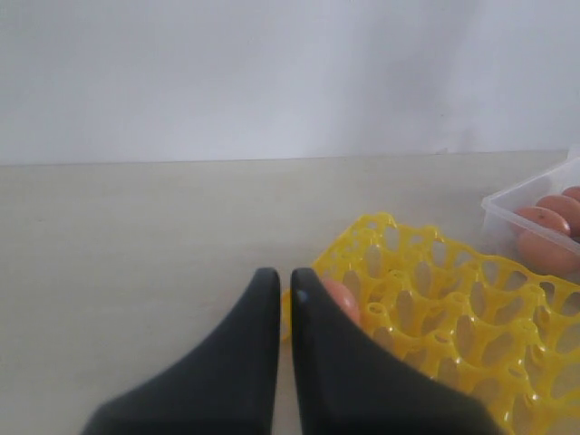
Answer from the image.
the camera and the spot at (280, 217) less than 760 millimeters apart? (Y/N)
Y

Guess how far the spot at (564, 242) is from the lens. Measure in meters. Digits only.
0.412

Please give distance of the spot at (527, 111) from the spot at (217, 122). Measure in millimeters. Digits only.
518

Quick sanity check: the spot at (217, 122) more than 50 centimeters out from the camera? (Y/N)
Y

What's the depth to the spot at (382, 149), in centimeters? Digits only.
74.1

